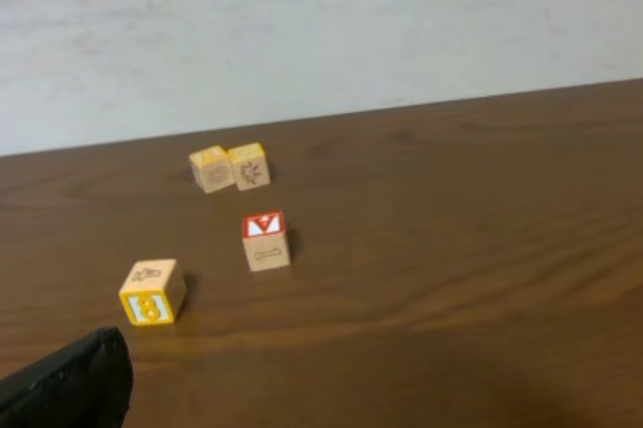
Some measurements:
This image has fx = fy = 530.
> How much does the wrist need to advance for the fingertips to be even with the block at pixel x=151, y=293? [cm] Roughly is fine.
20 cm or so.
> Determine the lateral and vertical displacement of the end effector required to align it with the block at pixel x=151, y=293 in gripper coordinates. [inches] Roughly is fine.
It's 6 in to the left and 5 in down.
